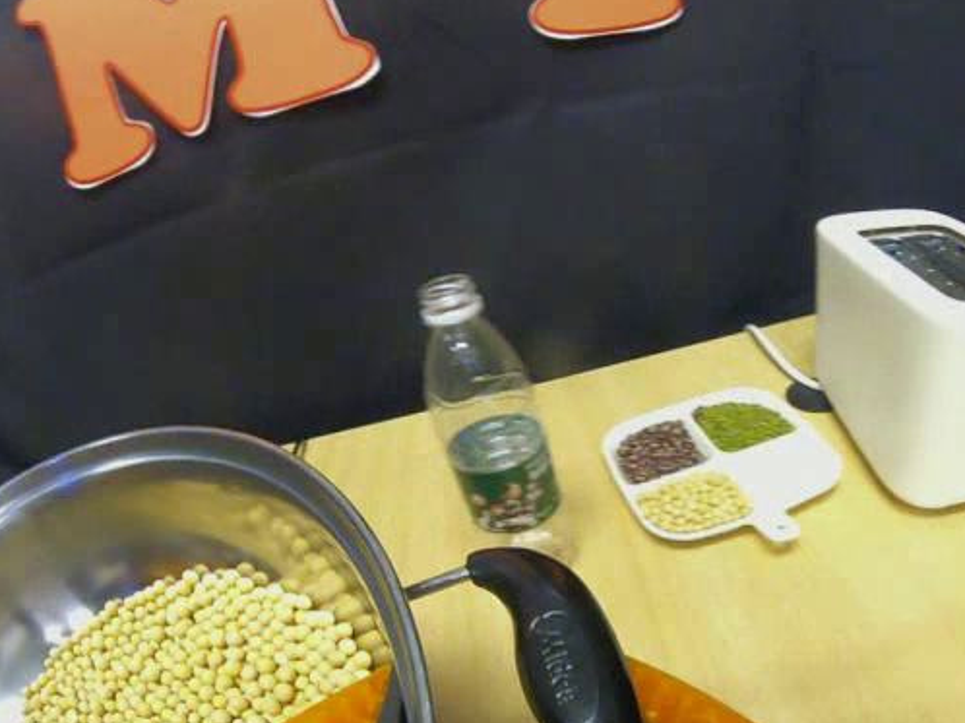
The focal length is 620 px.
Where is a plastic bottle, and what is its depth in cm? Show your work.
Position in the image: (477, 388)
Opposite edges: (438, 436), (535, 409)
Apparent size = sqrt((535 - 438)**2 + (436 - 409)**2) = 101 px
Real size ~ 5.6 cm
Depth = focal length * real size / apparent size = 620 * 5.6 / 101 = 34.4 cm
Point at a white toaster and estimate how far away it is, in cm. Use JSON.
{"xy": [942, 311], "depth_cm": 27.7}
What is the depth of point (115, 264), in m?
0.566
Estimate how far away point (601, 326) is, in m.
0.695
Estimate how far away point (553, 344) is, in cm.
70.4
